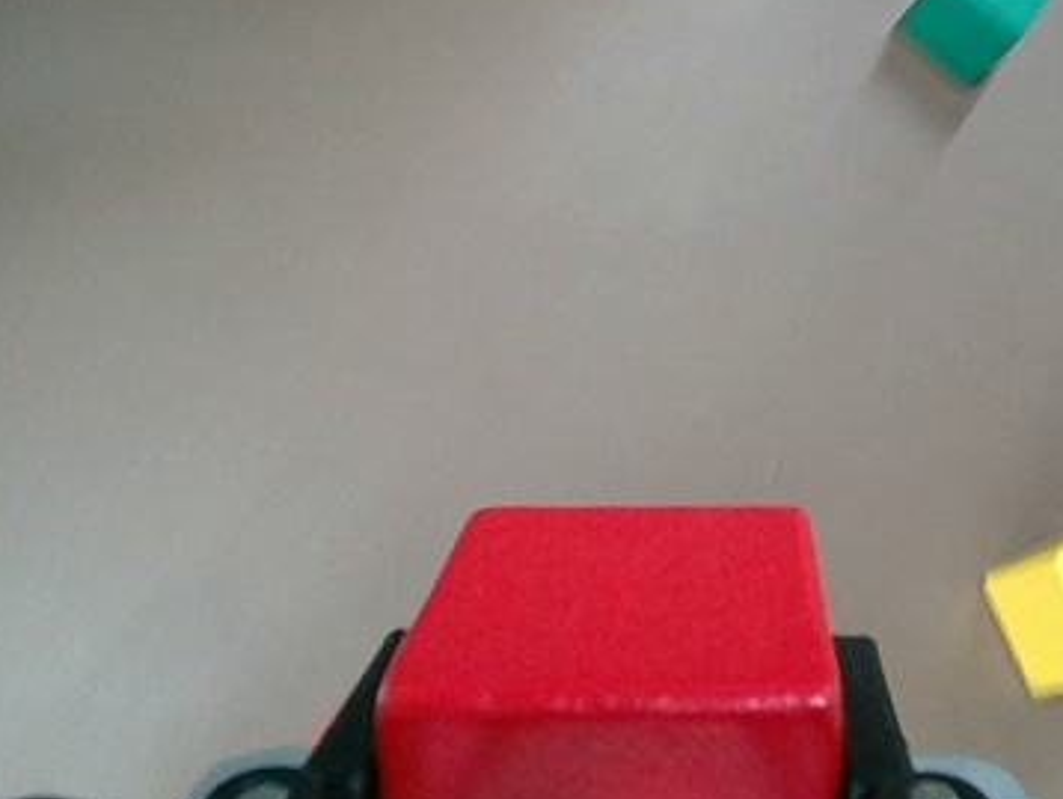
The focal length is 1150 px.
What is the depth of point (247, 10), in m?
0.44
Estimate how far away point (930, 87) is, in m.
0.58
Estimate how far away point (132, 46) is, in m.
0.42
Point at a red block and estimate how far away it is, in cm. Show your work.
Position in the image: (613, 711)
Opposite edges: (375, 732), (841, 732)
Apparent span = 841 − 375 = 466 px
True span ≈ 4.8 cm
Depth = focal length × true span ÷ apparent span = 1150 × 4.8 ÷ 466 = 11.8 cm
